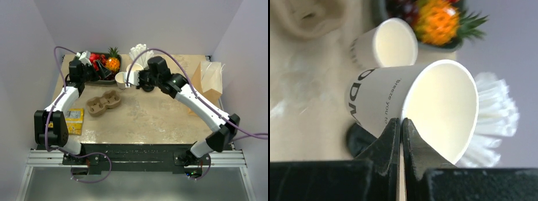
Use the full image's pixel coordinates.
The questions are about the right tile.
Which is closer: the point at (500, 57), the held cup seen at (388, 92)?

The held cup seen at (388, 92).

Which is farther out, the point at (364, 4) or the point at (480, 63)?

The point at (480, 63).

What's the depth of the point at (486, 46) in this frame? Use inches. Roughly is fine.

Around 23 in.

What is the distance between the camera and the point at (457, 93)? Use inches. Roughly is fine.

Around 8 in.

